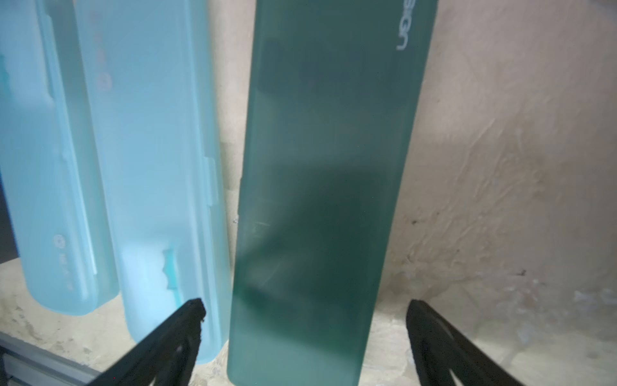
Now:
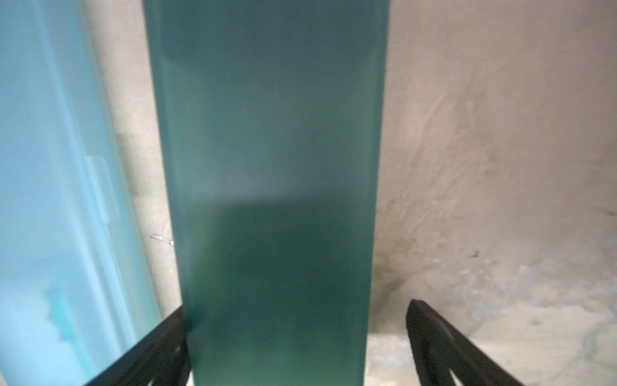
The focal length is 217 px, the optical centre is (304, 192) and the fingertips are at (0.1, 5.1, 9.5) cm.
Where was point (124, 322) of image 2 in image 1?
[210, 282]
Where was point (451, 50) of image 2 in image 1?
[501, 85]
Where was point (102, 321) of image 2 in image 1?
[197, 278]
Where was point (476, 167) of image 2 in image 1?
[524, 188]
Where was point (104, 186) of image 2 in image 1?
[211, 179]
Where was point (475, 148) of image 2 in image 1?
[524, 171]
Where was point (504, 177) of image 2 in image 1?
[554, 199]
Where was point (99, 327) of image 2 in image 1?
[194, 283]
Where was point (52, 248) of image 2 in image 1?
[173, 220]
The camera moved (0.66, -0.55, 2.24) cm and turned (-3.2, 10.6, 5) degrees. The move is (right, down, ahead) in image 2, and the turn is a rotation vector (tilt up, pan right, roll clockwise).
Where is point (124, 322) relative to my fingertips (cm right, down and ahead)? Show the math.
Same point in image 1: (210, 282)
Lens distortion: small
Corrected for the turn = (210, 282) rotated by (3.2, -10.6, -5) degrees = (169, 287)
Parallax in x = 169 - 124 = 45 px
Pixels from centre = 169 - 304 = -135 px
Depth = (focal length · move right - pixels from centre · move ahead) / parallax = (217 · 0.66 - (-135) · 2.24) / 45 = (143.22 - (-302.4)) / 45 = 445.62 / 45 = 9.9 cm
Right of the camera ≈ -8.2 cm
Down from the camera ≈ 5.6 cm
Offset = (right, down, depth) - fingertips = (-8.2, 5.6, 9.9) - (0.1, 5.1, 9.5) = (-8.3, 0.5, 0.4) cm
Would closing now pinch that exact spot? no
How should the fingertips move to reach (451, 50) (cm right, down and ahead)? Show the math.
Same point in image 1: (501, 85)
Lens distortion: small
Corrected for the turn = (501, 85) rotated by (3.2, -10.6, -5) degrees = (433, 71)
Parallax in y = 71 - 50 = 21 px
Pixels from centre = 71 - 192 = -121 px
Depth = (focal length · move down - pixels from centre · move ahead) / parallax = (217 · (-0.55) - (-121) · 2.24) / 21 = (-119.35 - (-271.04)) / 21 = 151.69 / 21 = 7.2 cm
Right of the camera ≈ 4.9 cm
Down from the camera ≈ -4.4 cm
Offset = (right, down, depth) - fingertips = (4.9, -4.4, 7.2) - (0.1, 5.1, 9.5) = (4.8, -9.5, -2.3) cm
Would closing now pinch that exact spot? no
